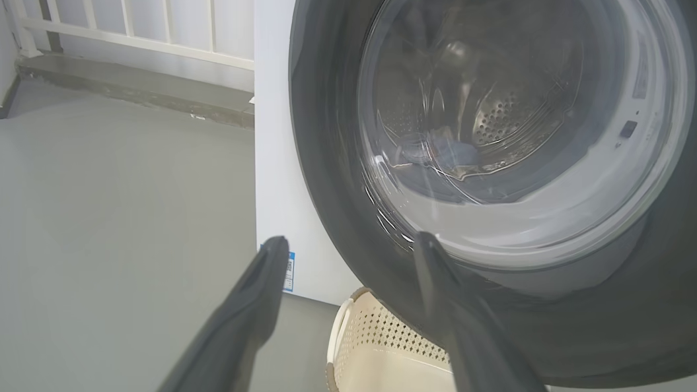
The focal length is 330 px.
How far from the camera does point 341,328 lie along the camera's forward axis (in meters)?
0.460

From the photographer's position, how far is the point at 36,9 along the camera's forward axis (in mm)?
1221

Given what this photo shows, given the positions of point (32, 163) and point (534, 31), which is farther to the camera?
point (32, 163)

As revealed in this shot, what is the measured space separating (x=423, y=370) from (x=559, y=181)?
0.384 metres

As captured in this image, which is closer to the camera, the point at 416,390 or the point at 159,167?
the point at 416,390

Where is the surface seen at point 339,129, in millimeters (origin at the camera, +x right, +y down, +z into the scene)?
(-13, -88, 430)

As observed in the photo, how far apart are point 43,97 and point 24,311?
45.89 inches

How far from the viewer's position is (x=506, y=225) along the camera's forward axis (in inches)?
19.20

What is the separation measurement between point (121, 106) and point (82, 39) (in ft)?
1.186

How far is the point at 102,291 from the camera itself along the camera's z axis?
0.604 metres

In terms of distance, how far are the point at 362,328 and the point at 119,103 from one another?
136.3 centimetres

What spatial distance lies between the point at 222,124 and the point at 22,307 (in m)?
0.825

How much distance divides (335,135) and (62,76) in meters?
1.464

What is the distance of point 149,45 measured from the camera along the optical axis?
123.3 centimetres

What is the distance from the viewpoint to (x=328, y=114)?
0.420 meters

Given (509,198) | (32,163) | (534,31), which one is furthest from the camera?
(32,163)

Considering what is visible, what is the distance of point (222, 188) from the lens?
0.920 metres

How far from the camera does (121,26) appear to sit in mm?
1217

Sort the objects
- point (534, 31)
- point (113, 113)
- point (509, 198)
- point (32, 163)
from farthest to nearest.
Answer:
point (113, 113) → point (32, 163) → point (509, 198) → point (534, 31)

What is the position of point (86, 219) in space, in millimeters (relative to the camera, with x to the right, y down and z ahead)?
(-617, 56, 754)

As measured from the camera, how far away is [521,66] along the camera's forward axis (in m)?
0.382

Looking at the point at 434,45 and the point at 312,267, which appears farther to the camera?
the point at 312,267

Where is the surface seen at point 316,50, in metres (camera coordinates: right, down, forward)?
(-0.038, -0.169, 0.370)
